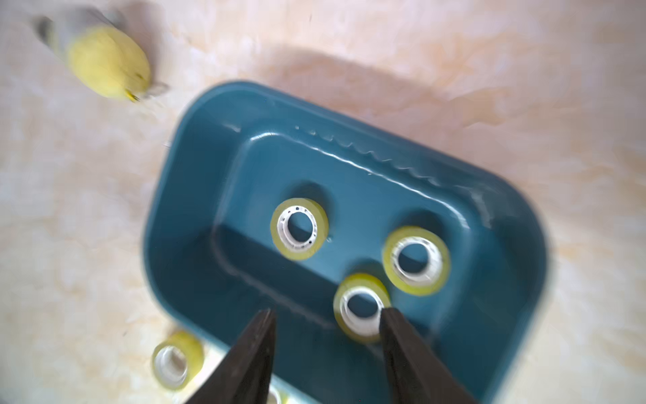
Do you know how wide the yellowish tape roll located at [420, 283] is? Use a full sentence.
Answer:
The width of the yellowish tape roll located at [420, 283] is 5.3 cm.
